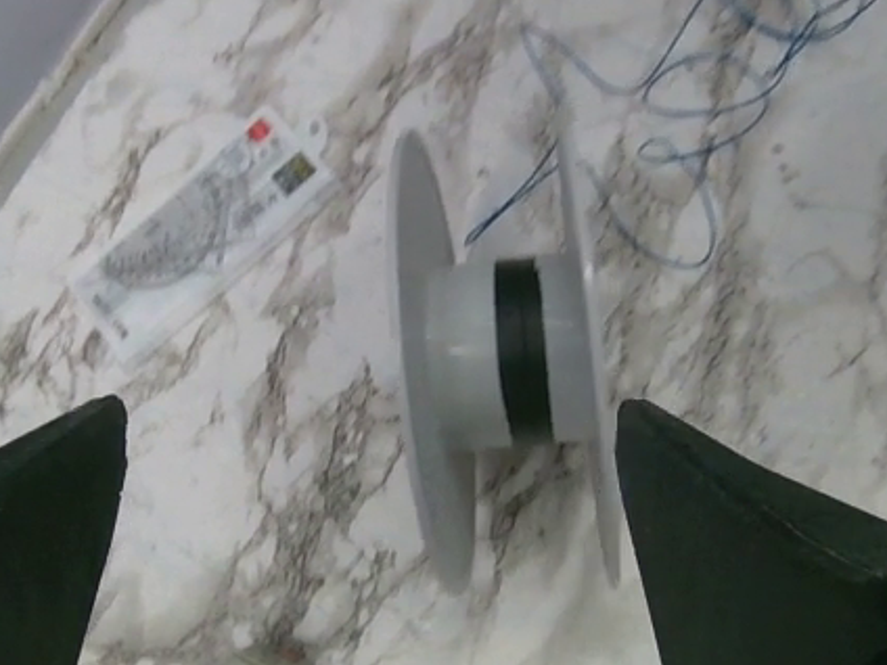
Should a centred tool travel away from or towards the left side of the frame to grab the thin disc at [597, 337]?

away from

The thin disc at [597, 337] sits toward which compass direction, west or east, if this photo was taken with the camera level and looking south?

west

